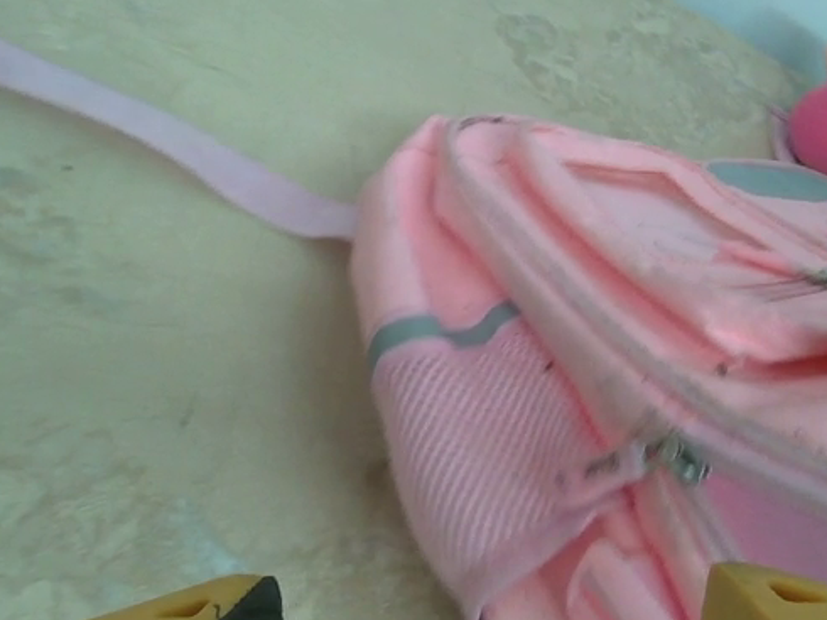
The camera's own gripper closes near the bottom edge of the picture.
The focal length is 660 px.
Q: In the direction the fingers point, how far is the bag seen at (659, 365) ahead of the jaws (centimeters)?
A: 9.9
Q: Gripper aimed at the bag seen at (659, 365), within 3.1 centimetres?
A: No
